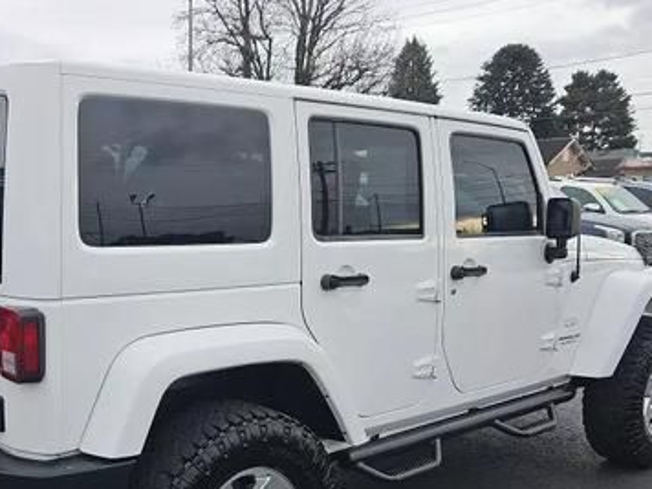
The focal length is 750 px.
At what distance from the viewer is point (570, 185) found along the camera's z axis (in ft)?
43.3

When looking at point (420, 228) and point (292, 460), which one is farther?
point (420, 228)

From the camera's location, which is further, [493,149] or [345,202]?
[493,149]

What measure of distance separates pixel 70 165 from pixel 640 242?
10.2 m

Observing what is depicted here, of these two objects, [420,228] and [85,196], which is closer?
[85,196]

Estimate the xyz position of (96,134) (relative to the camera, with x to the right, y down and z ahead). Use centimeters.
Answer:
(-70, -33, 226)

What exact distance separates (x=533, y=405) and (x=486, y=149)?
1294 millimetres

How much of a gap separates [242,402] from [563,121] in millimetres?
77476

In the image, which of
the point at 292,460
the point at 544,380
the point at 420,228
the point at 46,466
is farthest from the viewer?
the point at 544,380

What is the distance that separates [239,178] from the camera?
8.61ft

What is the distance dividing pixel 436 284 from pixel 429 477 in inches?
57.3

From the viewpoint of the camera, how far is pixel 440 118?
3.46 m

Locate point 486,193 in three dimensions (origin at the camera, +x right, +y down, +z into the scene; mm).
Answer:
(739, -231, 3668)

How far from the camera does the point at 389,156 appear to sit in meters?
3.21

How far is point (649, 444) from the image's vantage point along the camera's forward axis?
172 inches

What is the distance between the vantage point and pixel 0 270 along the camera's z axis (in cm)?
219

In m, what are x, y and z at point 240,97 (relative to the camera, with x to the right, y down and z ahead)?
(-0.30, -0.50, 2.65)

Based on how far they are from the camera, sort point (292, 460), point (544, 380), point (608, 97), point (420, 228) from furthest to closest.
point (608, 97) > point (544, 380) > point (420, 228) > point (292, 460)

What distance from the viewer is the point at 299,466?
8.40 ft

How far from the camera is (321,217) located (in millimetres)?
2853

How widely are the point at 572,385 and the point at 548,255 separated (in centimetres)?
83

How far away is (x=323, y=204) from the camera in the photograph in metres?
2.87

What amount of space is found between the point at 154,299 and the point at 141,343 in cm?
15
